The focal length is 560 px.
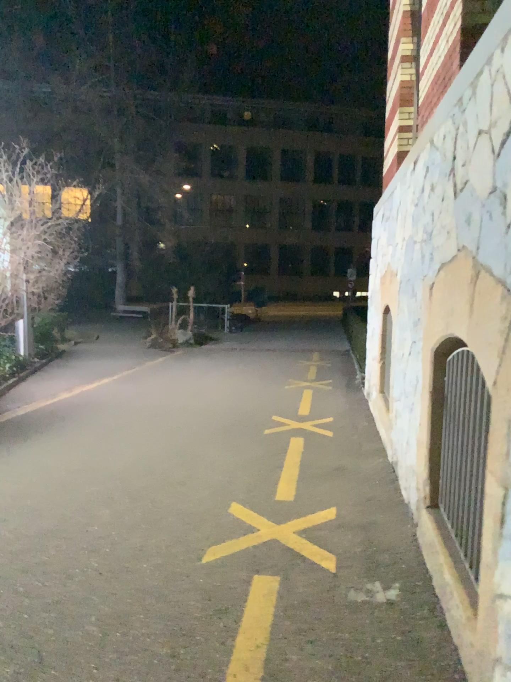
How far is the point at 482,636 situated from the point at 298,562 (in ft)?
5.05

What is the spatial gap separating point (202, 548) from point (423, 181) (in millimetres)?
2740

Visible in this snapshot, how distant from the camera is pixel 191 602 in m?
2.93

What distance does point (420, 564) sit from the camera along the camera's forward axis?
11.0 feet

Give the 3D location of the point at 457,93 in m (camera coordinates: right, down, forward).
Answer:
(0.90, -1.06, 2.50)

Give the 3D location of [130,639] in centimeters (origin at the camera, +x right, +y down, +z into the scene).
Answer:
(-58, 143, 263)

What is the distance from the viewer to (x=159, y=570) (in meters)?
3.26

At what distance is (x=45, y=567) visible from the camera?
3303 mm

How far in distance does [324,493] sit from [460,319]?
93.9 inches

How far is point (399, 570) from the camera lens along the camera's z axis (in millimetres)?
3260

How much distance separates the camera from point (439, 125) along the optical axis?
3.25 m

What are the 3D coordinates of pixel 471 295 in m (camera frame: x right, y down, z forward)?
(0.95, -0.16, 2.46)

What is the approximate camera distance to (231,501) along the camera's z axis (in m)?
4.34

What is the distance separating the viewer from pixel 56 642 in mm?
2600

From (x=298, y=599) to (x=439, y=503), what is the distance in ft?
3.05

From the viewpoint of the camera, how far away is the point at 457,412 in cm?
273
